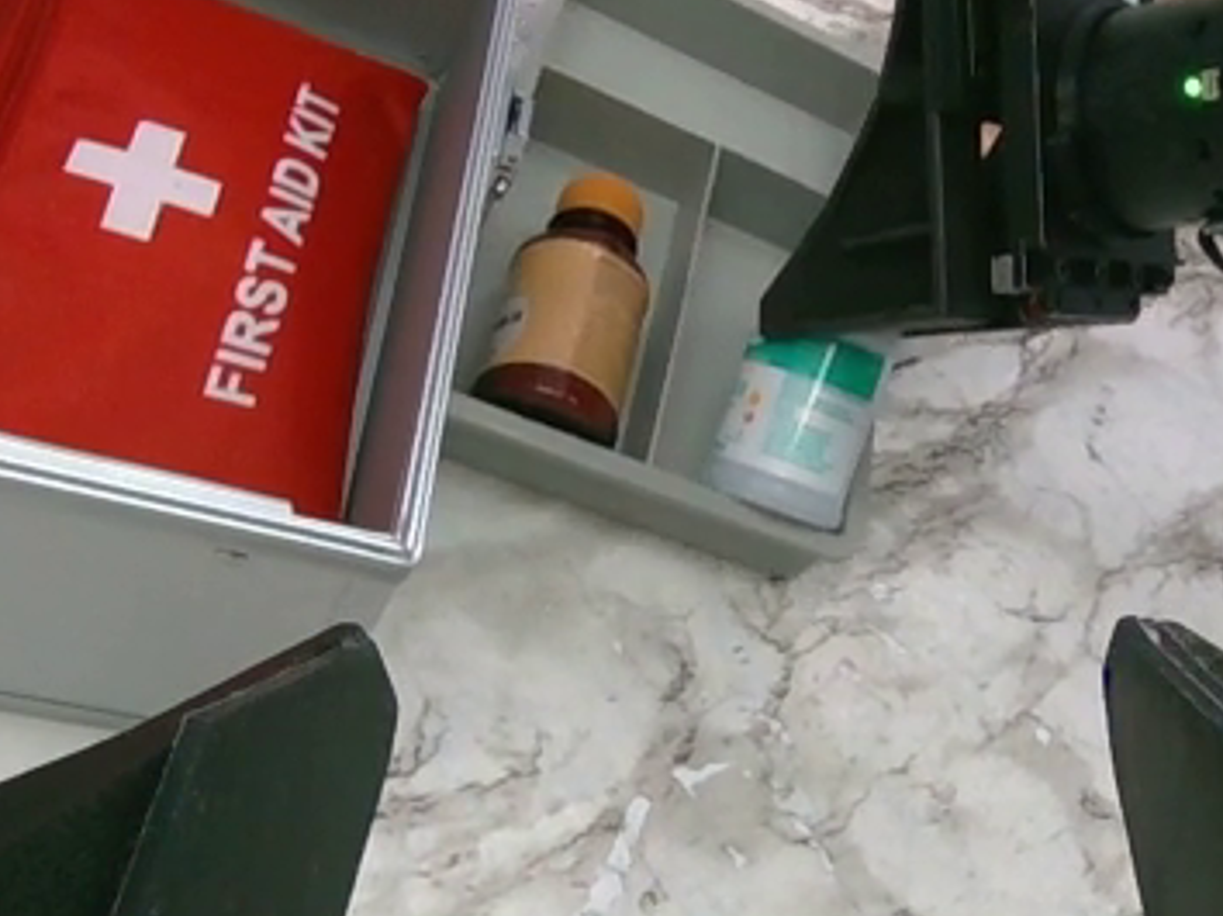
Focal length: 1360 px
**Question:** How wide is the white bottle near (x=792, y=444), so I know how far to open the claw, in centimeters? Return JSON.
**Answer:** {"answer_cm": 4.3}

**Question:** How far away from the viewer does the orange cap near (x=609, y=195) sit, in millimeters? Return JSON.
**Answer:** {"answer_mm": 439}

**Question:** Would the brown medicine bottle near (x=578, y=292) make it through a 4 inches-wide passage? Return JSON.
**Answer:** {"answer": true}

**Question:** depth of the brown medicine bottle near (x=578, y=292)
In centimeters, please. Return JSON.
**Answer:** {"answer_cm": 40.8}

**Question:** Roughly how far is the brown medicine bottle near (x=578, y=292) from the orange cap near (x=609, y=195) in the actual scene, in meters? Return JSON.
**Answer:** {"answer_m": 0.048}

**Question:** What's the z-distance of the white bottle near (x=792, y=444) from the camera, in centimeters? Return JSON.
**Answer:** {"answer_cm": 40.0}

